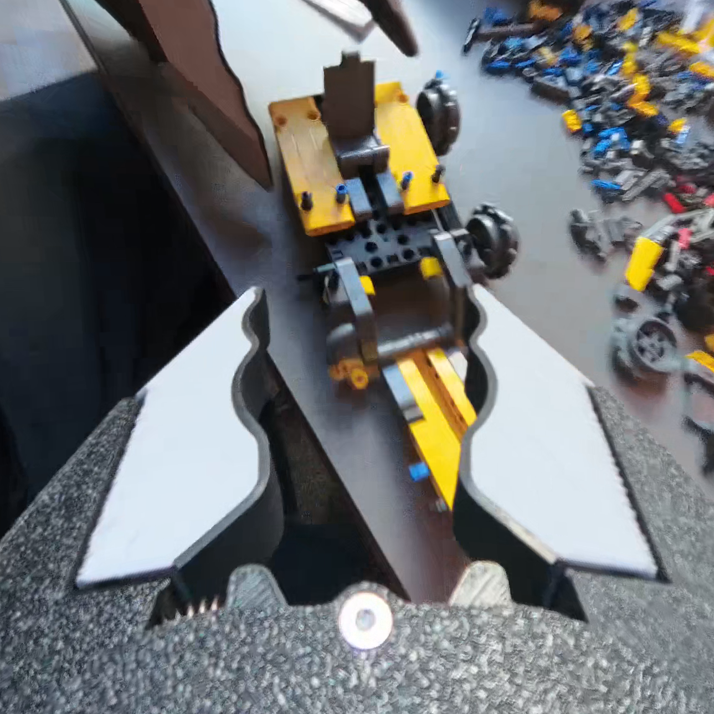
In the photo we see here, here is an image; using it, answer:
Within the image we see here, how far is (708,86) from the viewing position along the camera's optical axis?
302 mm

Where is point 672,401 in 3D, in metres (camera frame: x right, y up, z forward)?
(0.179, -0.024, 0.248)

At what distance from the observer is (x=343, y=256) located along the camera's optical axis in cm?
20.7

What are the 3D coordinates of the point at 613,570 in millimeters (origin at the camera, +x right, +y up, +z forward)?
(35, -29, 62)

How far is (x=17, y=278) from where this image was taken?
282mm

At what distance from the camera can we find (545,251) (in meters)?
0.259

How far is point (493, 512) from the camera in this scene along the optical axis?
69mm

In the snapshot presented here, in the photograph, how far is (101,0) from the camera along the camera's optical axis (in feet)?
0.494

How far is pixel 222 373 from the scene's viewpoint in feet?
0.322

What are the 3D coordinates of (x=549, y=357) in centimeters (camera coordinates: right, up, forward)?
(4.5, 0.0, 10.1)

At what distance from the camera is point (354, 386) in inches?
8.06

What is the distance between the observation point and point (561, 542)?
6.5 centimetres

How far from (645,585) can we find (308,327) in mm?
180
